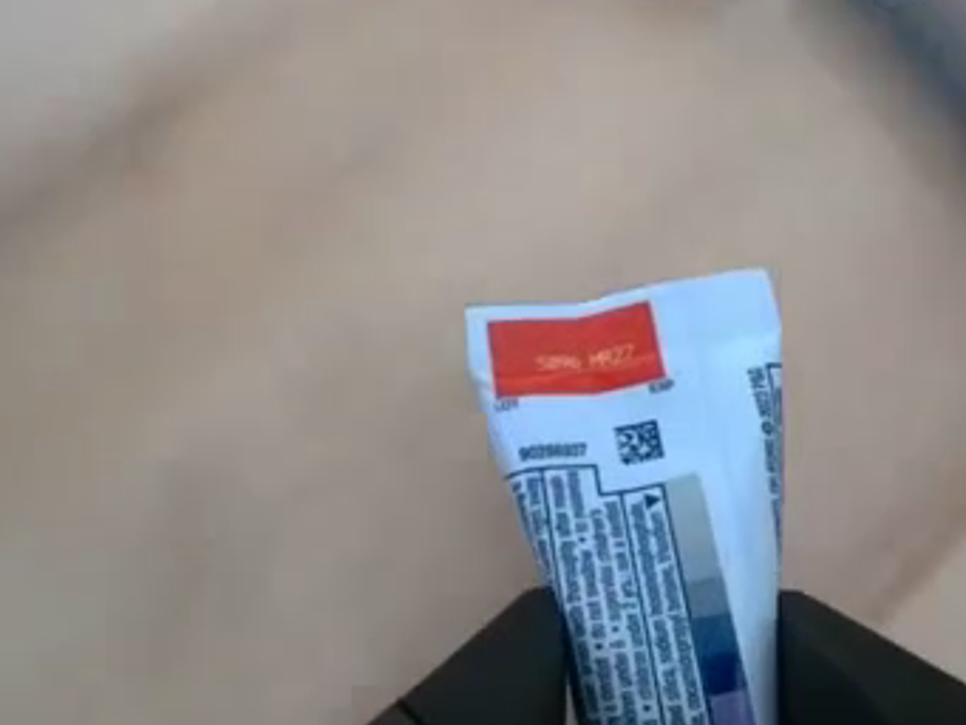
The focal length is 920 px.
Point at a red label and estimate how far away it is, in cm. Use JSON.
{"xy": [579, 349], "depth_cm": 9.9}
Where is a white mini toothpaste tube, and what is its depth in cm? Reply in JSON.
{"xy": [635, 499], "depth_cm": 9.5}
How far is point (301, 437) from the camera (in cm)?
13.2
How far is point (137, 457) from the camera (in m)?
0.128
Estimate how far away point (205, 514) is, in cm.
12.8
